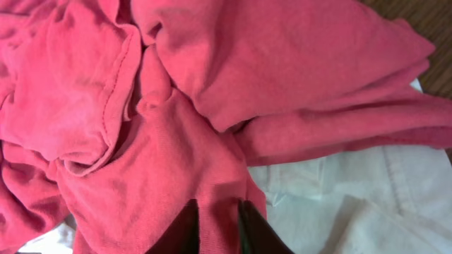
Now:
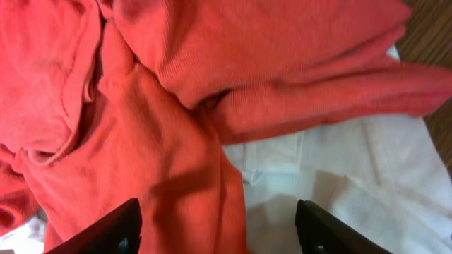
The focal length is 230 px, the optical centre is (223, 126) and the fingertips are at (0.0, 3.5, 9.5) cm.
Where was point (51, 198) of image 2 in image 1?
[82, 207]
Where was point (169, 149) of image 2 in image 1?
[199, 169]
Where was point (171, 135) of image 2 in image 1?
[203, 156]
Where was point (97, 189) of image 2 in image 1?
[127, 201]
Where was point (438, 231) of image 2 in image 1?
out of view
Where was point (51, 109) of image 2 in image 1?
[91, 125]
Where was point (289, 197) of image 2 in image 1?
[310, 220]
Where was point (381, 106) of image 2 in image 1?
[403, 137]
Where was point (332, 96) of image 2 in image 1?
[356, 124]
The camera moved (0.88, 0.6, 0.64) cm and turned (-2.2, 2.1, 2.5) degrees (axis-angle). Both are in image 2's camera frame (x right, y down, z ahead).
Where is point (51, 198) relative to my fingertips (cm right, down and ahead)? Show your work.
Match in image 1: (82, 207)
Lens distortion: small
Without the rotation = (82, 207) rotated by (2.2, -2.1, -2.5) degrees = (76, 205)
Parallax in x = 76 - 51 = 25 px
Pixels from centre = 76 - 223 = -147 px
Depth = (focal length · move right - pixels from centre · move ahead) / parallax = (230 · 0.88 - (-147) · 0.64) / 25 = (202.4 - (-94.08)) / 25 = 296.48 / 25 = 11.9 cm
Right of the camera ≈ -9.1 cm
Down from the camera ≈ 3.8 cm
Offset = (right, down, depth) - fingertips = (-9.1, 3.8, 11.9) - (0.0, 3.5, 9.5) = (-9.1, 0.3, 2.4) cm
Between the fingers? no
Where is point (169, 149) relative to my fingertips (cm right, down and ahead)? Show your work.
Match in image 1: (199, 169)
Lens distortion: small
Without the rotation = (199, 169) rotated by (2.2, -2.1, -2.5) degrees = (192, 161)
Parallax in x = 192 - 169 = 23 px
Pixels from centre = 192 - 223 = -31 px
Depth = (focal length · move right - pixels from centre · move ahead) / parallax = (230 · 0.88 - (-31) · 0.64) / 23 = (202.4 - (-19.84)) / 23 = 222.24 / 23 = 9.7 cm
Right of the camera = (x - centre x) · depth / focal length = (169 - 223) · 9.7 / 230 = -2.3 cm
Down from the camera = (y - centre y) · depth / focal length = (149 - 126) · 9.7 / 230 = 1.0 cm
Offset = (right, down, depth) - fingertips = (-2.3, 1.0, 9.7) - (0.0, 3.5, 9.5) = (-2.3, -2.5, 0.2) cm
Between the fingers? no
